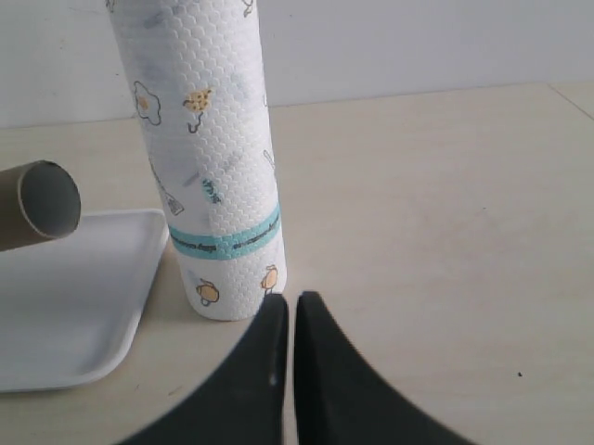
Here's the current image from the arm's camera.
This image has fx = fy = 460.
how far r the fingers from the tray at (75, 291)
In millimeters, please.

About 327mm.

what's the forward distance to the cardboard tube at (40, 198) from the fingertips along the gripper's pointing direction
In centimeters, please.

About 15.7cm.

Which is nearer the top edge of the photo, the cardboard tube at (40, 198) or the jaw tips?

The cardboard tube at (40, 198).

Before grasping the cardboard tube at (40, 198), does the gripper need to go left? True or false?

True.

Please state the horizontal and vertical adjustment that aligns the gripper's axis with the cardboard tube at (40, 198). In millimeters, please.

Left: 149mm; down: 21mm.

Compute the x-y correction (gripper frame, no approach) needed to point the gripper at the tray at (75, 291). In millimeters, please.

Left: 181mm; down: 133mm.

